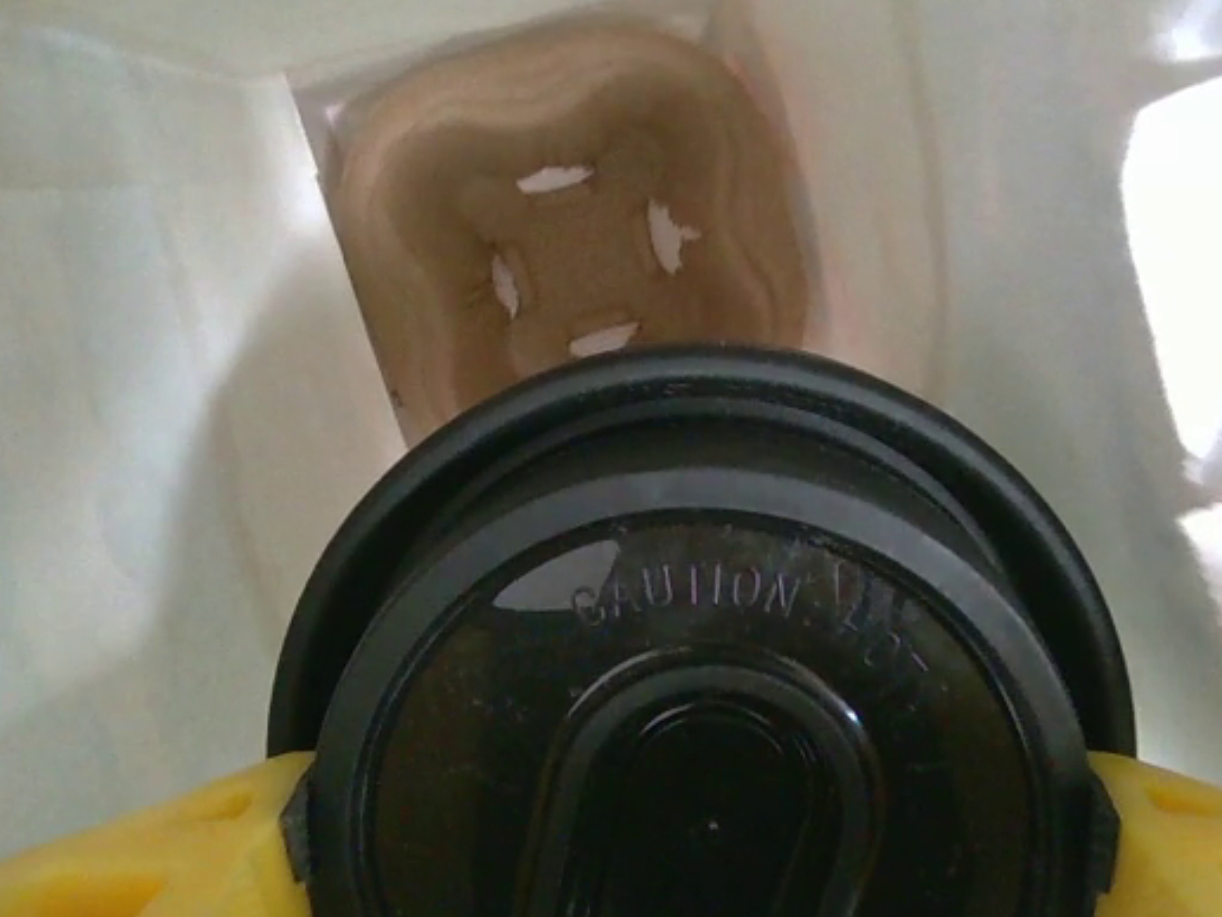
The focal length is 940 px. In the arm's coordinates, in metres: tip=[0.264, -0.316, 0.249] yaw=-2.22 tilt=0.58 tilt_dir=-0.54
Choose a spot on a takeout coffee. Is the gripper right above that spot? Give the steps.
Takeout coffee: at (709, 678)
Where the gripper would land: (701, 809)
Error right in the image ≈ 0.002 m
Error up in the image ≈ 0.014 m
Image right, in the arm's axes = (cos(yaw), sin(yaw)) = (cos(-2.22), sin(-2.22)) = (-0.605, -0.797)
Image up, in the arm's axes = (-sin(yaw), cos(yaw)) = (0.797, -0.605)
Move = error right × image right + error up × image up = 0.002 × (-0.605, -0.797) + 0.014 × (0.797, -0.605) = (0.010, -0.010) m
Target = tip + move = (0.264, -0.316) + (0.010, -0.010) = (0.274, -0.326) m
Distance to move = √(0.010² + (-0.010)²) = 0.014 m
Lined up (within 0.02 m)? 0.014 < 0.02, so yes
